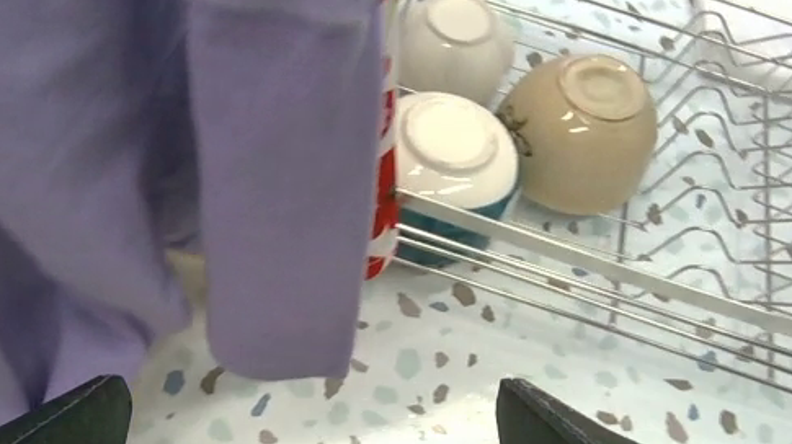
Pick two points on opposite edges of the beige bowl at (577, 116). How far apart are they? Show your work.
True span ≈ 10.9 cm
Edge pixels: (559, 59), (608, 211)
Span in pixels = √((608 − 559)² + (211 − 59)²) = 160 px
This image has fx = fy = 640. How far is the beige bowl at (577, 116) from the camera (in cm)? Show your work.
Distance = focal length × true span ÷ span in pixels = 640 × 10.9 ÷ 160 = 43.6 cm
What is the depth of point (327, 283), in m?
0.21
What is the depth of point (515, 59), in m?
0.50
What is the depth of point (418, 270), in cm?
43.8
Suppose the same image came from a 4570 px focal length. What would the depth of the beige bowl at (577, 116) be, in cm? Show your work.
Distance = focal length × true span ÷ span in pixels = 4570 × 10.9 ÷ 160 = 311.3 cm
